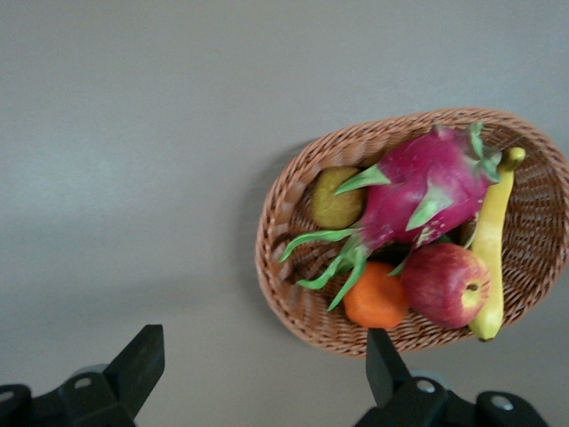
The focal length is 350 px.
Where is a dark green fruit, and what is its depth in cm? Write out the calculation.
Position in the image: (334, 213)
Endpoints: (312, 197), (364, 197)
Size in the image = 364 - 312 = 52 px
Physical size ≈ 5.2 cm
Distance from the camera = focal length · physical size / size in the image = 350 · 5.2 / 52 = 35.0 cm
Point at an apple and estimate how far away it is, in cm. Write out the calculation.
Position in the image: (445, 279)
Endpoints: (424, 316), (465, 248)
Size in the image = √((465 - 424)² + (316 - 248)²) = 79 px
Physical size ≈ 6.8 cm
Distance from the camera = focal length · physical size / size in the image = 350 · 6.8 / 79 = 30.1 cm
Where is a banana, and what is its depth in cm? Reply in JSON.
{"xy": [486, 244], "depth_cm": 36.8}
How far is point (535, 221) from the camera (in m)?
0.393
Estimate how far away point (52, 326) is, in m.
0.386
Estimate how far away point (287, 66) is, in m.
0.375
